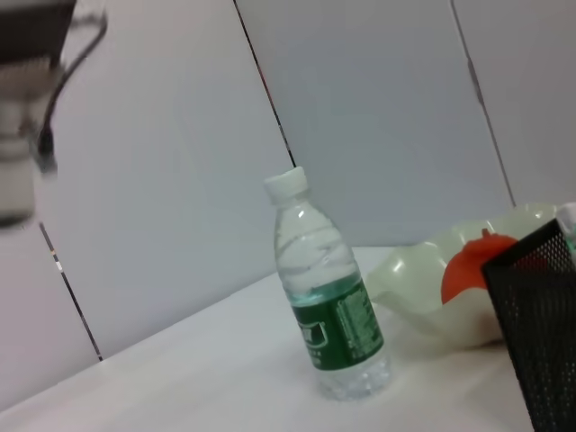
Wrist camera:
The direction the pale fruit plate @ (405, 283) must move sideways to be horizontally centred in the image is left.
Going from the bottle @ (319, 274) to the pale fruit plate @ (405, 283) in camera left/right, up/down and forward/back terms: 0.090 m to the right, 0.023 m down and 0.129 m forward.
